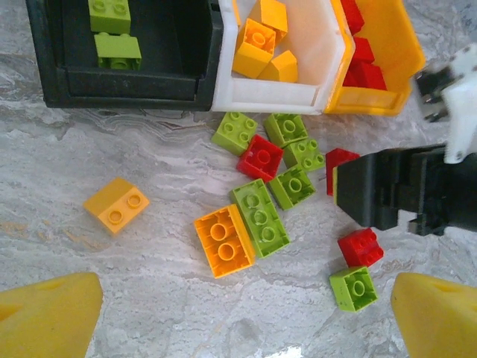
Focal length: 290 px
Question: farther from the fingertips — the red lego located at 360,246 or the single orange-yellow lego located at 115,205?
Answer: red lego

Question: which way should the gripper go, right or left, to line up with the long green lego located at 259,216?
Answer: right

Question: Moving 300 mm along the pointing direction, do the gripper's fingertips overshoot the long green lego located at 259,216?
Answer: Yes.

